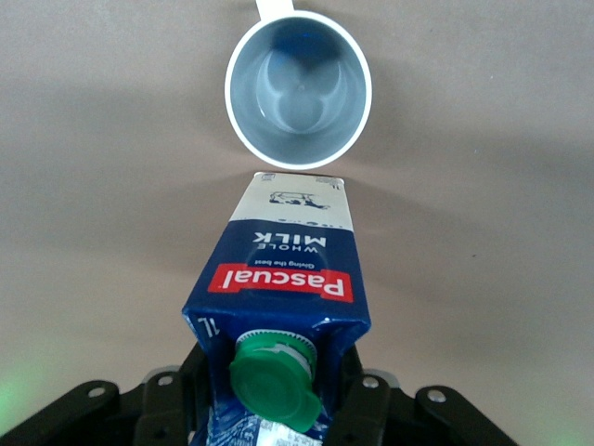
[request] What's the distance from my viewpoint to the dark-blue milk seen at (283, 280)? No need to be exact.
[reply] ~14cm
[request] Estimate the distance between the camera and the cup seen at (297, 92). No need to be exact.
[reply] ~28cm
[request] Tell me the distance from the camera to the spot at (410, 351). No need to be exact.
[reply] ~39cm
[request] At what distance from the camera does the spot at (518, 94) appear? No need to be exact.
[reply] ~28cm
[request] How far does the spot at (122, 239) lie from the point of view of this shot? No need to be exact.
[reply] ~35cm
